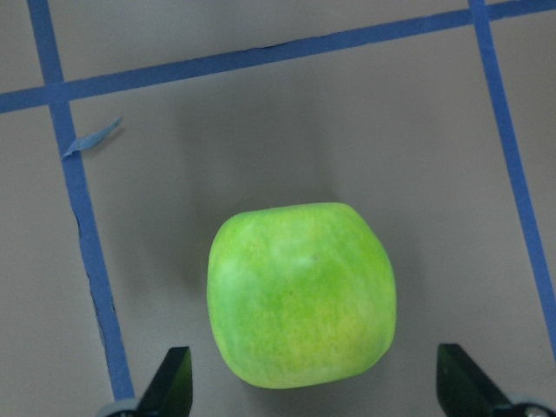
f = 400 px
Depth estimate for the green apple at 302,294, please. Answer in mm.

162

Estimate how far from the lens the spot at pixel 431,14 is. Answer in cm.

22.9

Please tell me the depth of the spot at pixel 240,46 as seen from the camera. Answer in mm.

217

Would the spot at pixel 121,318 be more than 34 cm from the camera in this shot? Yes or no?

No.

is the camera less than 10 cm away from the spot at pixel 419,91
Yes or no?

No.

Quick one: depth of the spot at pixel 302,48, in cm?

22.0

